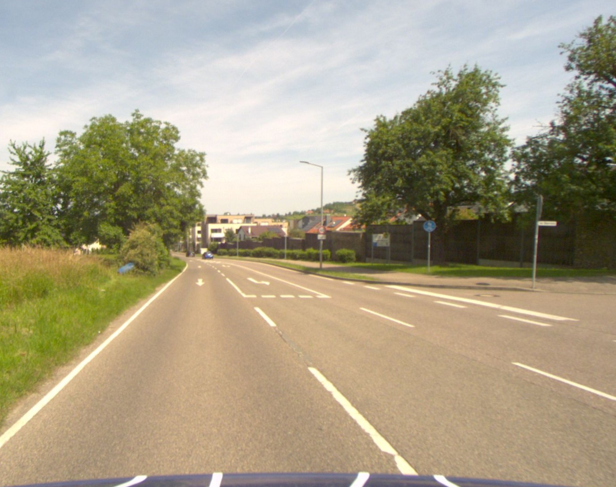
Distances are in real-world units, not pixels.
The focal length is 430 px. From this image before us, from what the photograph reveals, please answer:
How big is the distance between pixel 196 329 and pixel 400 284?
13.5 m

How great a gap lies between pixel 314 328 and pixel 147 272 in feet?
47.6

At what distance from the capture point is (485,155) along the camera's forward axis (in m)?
29.3

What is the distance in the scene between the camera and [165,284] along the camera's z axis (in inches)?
812

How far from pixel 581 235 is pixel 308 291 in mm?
16619

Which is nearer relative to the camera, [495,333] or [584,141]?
[495,333]

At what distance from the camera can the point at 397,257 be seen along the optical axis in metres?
38.8

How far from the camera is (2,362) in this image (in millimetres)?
5160

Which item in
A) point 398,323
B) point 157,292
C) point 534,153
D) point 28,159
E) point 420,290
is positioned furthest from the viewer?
point 28,159

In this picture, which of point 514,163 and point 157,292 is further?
point 514,163

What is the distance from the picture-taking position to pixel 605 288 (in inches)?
728

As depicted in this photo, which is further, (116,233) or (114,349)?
(116,233)

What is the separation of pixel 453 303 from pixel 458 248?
64.5 feet

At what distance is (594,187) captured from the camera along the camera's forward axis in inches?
760

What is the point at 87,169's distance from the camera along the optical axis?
26956 mm

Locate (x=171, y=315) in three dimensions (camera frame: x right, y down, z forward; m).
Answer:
(-3.64, 1.88, 10.74)

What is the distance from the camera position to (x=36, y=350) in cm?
569

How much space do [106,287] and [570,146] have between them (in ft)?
63.7

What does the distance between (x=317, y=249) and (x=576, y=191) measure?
33.3 meters

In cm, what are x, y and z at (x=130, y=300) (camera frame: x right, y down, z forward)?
(-571, 183, 1286)

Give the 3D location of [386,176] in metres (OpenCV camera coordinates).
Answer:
(4.36, -4.10, 28.32)

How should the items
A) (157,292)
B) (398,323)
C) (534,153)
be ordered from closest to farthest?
(398,323), (157,292), (534,153)

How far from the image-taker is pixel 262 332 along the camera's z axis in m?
8.56
